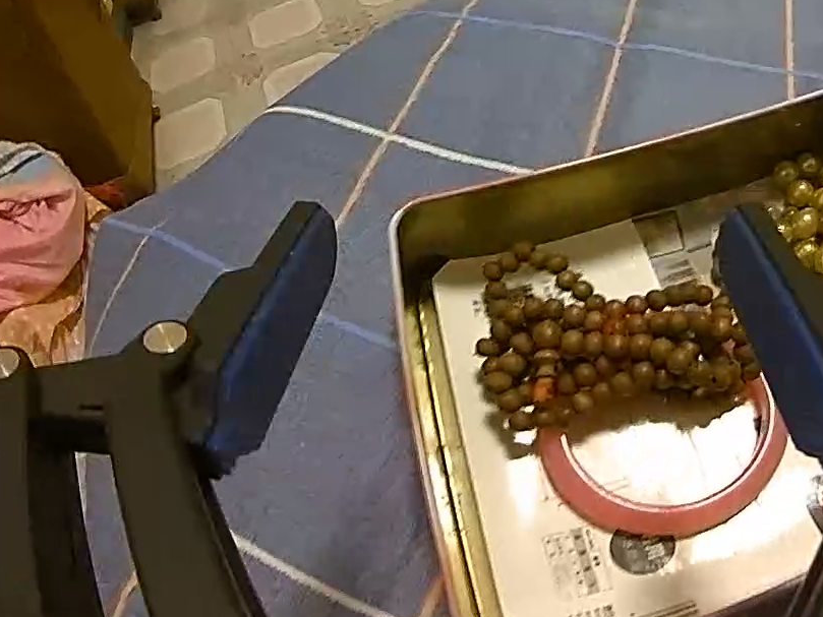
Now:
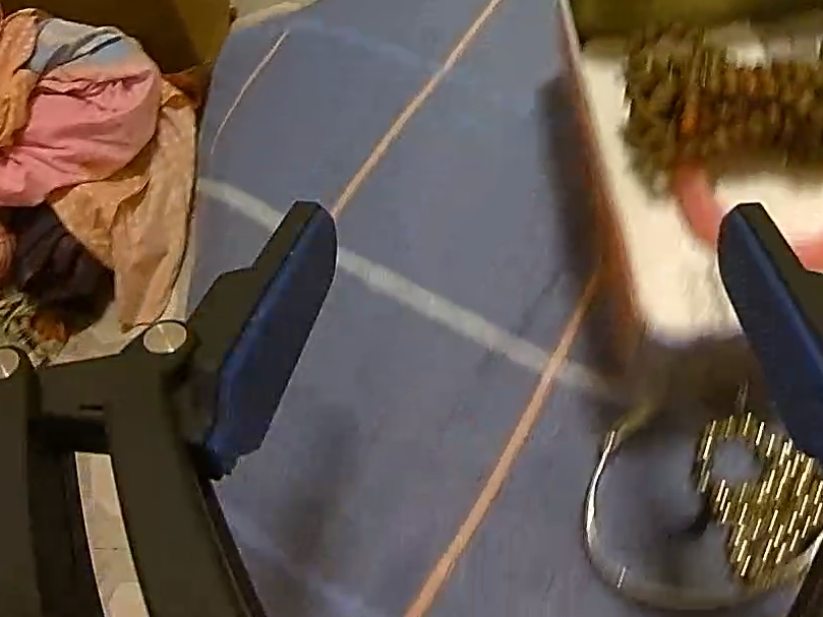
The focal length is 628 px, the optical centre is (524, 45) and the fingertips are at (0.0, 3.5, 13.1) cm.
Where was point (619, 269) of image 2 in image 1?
[454, 583]
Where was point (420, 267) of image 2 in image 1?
[276, 528]
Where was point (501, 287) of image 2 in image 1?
[354, 549]
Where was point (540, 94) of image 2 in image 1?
[390, 334]
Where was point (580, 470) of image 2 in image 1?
out of view
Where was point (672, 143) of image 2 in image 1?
[528, 407]
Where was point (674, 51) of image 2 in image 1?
[529, 295]
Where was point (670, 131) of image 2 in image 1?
[525, 394]
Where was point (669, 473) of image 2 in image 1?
out of view
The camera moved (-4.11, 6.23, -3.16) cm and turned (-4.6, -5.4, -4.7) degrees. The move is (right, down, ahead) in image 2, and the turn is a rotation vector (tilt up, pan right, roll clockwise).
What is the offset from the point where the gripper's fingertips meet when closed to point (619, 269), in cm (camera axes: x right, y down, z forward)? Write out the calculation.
Match in image 1: (454, 583)
Lens distortion: too large to triangulate
Depth by eye ≈ 15.5 cm
Right of the camera ≈ 2.5 cm
Down from the camera ≈ 5.9 cm
Offset = (right, down, depth) - fingertips = (2.5, 5.9, 15.5) - (0.0, 3.5, 13.1) = (2.5, 2.4, 2.4) cm
Is that point where the fingertips would close? no
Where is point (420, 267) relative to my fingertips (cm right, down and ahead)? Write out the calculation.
Match in image 1: (276, 528)
Lens distortion: too large to triangulate
Depth by eye ≈ 19.1 cm
Right of the camera ≈ -3.3 cm
Down from the camera ≈ 7.2 cm
Offset = (right, down, depth) - fingertips = (-3.3, 7.2, 19.1) - (0.0, 3.5, 13.1) = (-3.3, 3.7, 6.0) cm
Is that point where the fingertips would close? no
